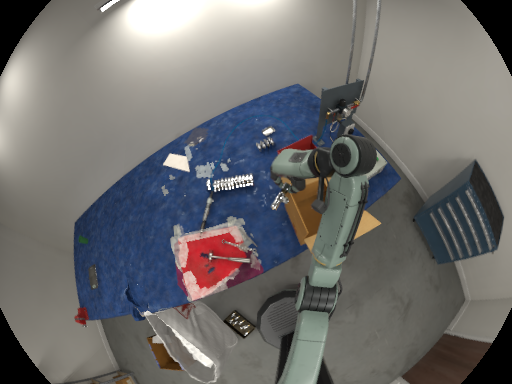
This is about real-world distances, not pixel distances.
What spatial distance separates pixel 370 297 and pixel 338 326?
0.42 metres

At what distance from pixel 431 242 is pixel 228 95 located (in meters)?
2.48

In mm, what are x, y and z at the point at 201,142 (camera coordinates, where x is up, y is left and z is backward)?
(377, 415, -1207)

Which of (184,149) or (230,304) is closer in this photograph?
(184,149)

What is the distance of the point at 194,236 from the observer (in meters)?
0.89

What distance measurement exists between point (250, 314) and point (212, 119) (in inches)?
71.34

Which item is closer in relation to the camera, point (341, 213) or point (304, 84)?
point (341, 213)

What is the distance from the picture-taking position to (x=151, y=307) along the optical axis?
2.420 feet

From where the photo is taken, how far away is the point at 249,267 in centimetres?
77.5

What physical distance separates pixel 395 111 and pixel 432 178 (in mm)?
884

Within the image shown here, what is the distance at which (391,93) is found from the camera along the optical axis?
1.23 metres

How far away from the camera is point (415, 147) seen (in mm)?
1271

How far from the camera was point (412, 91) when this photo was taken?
95.2cm

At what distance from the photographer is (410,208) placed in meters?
1.41

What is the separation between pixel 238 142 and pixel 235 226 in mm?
583

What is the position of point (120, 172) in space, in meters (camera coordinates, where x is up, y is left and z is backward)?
(0.187, 1.301, -1.254)

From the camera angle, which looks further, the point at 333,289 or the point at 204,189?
the point at 204,189

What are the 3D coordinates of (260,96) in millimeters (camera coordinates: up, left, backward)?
(848, -40, -1339)

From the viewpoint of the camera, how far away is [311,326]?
0.27m

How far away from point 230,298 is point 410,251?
1993mm

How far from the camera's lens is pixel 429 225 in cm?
103.7

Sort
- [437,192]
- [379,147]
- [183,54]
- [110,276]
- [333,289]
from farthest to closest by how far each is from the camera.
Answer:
[379,147] → [437,192] → [110,276] → [183,54] → [333,289]

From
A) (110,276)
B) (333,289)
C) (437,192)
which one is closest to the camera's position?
(333,289)
